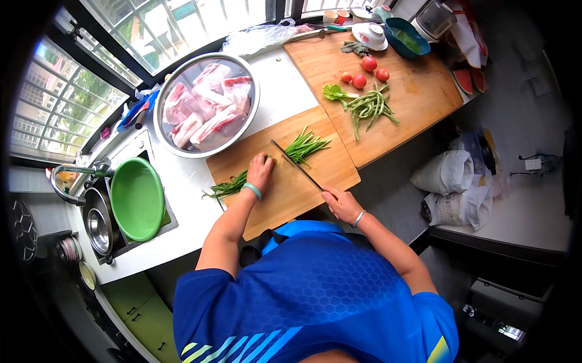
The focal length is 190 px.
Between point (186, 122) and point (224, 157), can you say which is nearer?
point (186, 122)

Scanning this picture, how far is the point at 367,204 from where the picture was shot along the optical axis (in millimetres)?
1684

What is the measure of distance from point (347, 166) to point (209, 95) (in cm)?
50.9

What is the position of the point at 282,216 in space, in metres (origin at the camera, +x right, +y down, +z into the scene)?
(-0.037, 0.135, 0.580)

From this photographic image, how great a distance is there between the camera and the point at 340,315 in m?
0.16

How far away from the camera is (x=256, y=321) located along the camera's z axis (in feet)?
0.47

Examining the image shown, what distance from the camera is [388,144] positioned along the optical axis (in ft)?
2.10

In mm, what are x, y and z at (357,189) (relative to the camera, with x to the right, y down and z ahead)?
(637, 158, 1796)

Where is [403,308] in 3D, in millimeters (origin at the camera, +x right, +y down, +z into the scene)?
(136, 168, 155)

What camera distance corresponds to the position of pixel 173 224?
0.56 metres

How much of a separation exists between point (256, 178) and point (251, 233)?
0.19m

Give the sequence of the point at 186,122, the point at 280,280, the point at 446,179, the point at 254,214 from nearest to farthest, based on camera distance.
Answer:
the point at 280,280 → the point at 186,122 → the point at 254,214 → the point at 446,179

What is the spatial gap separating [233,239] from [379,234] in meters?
0.32

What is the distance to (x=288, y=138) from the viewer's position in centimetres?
59.8

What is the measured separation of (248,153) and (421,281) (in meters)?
0.58

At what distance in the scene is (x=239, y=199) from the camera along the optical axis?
0.47 meters

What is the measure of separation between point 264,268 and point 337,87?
0.61 metres

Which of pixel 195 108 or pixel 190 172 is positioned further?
pixel 190 172

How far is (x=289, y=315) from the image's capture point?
5.98 inches

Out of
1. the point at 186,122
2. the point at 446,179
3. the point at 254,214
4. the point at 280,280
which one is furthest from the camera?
the point at 446,179

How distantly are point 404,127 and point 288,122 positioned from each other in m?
0.48

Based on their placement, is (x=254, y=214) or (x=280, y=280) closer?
(x=280, y=280)

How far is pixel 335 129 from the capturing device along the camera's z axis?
2.031ft
